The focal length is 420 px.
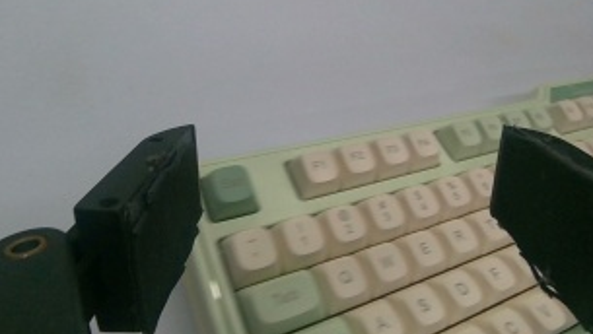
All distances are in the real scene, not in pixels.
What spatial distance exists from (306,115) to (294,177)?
81 millimetres

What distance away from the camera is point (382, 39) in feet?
1.062

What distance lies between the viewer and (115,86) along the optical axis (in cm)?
23.3

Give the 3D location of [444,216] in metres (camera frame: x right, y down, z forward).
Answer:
(0.064, 0.021, 0.182)

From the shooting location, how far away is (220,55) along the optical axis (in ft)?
0.886

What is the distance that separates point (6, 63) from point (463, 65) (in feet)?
1.003

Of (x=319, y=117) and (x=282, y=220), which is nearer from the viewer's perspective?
(x=282, y=220)

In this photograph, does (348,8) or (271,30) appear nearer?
(271,30)

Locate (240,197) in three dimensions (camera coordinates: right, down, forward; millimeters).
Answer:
(-21, 11, 158)

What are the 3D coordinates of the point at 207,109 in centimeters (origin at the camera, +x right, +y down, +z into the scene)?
(-5.0, -3.2, 23.6)

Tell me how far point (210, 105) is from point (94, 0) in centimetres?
12.3

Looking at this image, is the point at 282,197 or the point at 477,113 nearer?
the point at 282,197

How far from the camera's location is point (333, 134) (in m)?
0.245

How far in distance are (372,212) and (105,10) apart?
0.738 feet

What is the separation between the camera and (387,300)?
15.3 cm

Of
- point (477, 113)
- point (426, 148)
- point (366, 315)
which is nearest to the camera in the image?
point (366, 315)

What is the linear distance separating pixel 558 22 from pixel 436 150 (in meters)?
0.334

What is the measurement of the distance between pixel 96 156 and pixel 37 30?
0.109 metres

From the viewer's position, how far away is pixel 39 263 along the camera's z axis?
6.2cm

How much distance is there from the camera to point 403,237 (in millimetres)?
169

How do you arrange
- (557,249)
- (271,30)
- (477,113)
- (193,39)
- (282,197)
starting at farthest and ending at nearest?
(271,30)
(193,39)
(477,113)
(282,197)
(557,249)

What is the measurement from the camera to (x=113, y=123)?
0.709 ft

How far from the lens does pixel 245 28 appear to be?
0.295m
